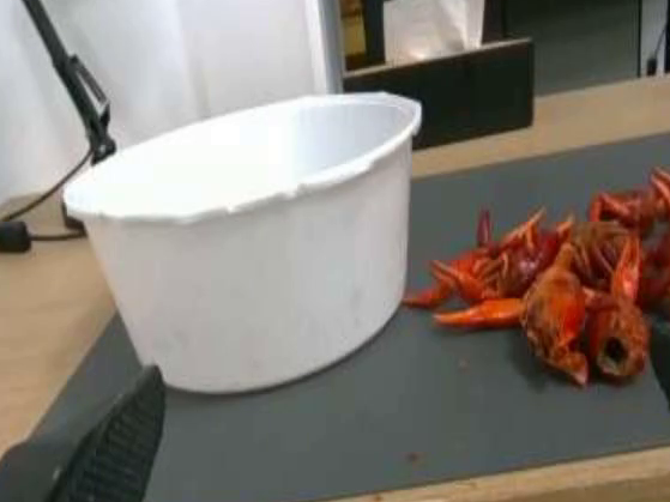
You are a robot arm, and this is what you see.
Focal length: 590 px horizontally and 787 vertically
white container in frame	Y
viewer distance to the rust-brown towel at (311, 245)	no rust-brown towel in view
